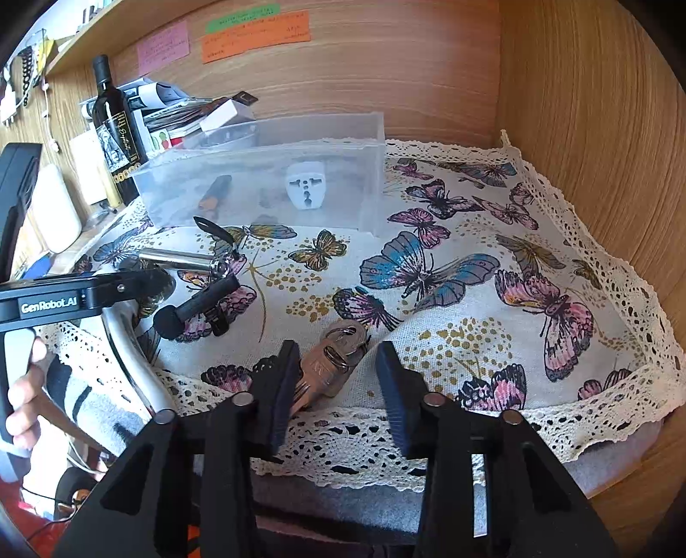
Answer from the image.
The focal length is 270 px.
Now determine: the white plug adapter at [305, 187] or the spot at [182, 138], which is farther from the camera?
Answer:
Probably the spot at [182, 138].
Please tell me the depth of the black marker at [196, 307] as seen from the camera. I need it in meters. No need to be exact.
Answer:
The depth is 0.13 m.
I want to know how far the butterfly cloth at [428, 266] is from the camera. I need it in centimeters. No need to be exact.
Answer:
Its depth is about 17 cm.
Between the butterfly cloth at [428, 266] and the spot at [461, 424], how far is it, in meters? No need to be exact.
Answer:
Estimated: 0.12 m.
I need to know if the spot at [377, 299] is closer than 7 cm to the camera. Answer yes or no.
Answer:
no
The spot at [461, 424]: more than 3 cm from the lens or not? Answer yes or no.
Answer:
yes
